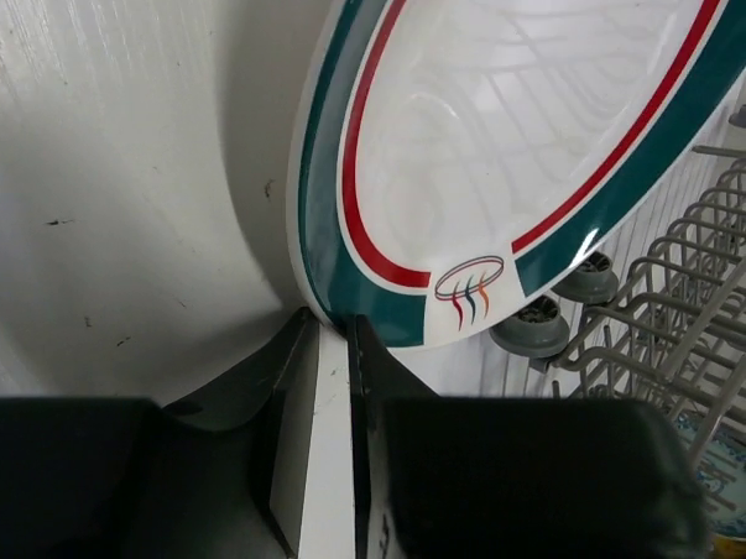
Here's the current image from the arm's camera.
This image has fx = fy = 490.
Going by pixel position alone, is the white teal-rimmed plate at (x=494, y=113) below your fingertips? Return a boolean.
False
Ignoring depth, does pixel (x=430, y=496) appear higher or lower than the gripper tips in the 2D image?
Lower
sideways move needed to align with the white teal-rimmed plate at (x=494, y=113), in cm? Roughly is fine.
right by 6
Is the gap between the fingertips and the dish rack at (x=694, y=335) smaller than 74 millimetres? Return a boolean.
False
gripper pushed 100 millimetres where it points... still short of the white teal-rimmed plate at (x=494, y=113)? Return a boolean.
False
